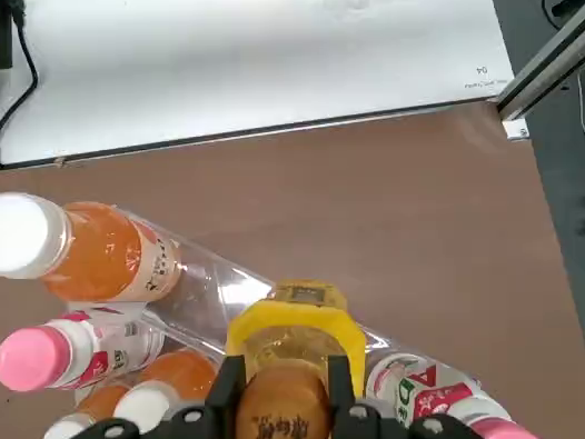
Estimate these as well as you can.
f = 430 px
Of the spot at <2, 33> and the spot at <159, 303>, the camera is closer to the spot at <159, 303>.
The spot at <583, 397> lies at roughly 55cm from the camera.
As for the spot at <310, 301> and the spot at <511, 249>, the farther away is the spot at <511, 249>.
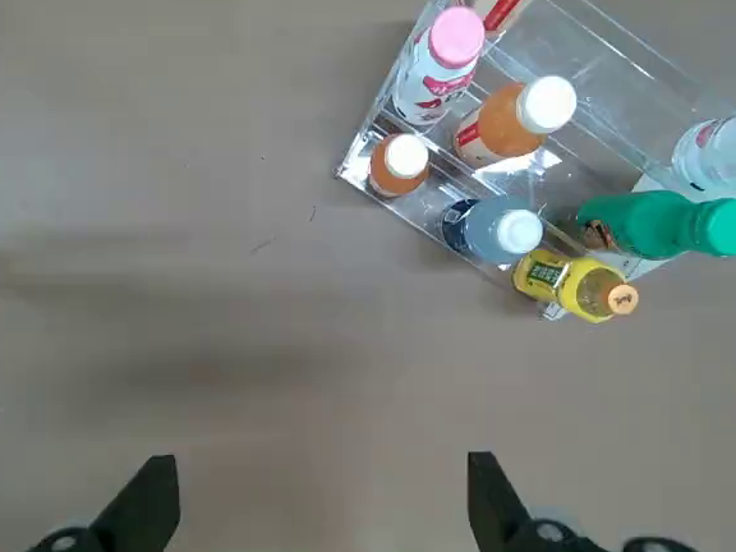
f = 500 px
The spot at <394, 518> lies at roughly 71cm from the camera.
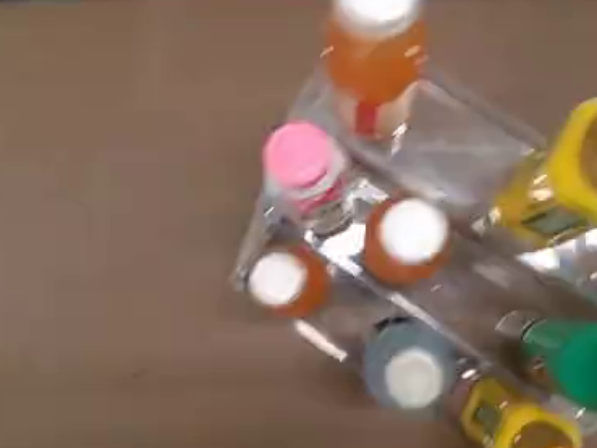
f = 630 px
The spot at <130, 350> lies at roughly 68cm from the camera.
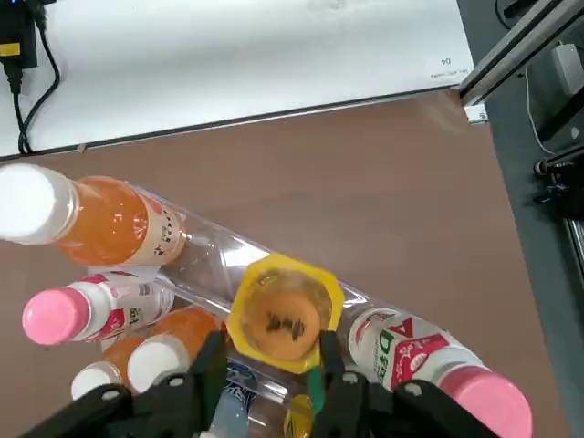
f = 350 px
The spot at <453, 125> lies at roughly 60cm from the camera.
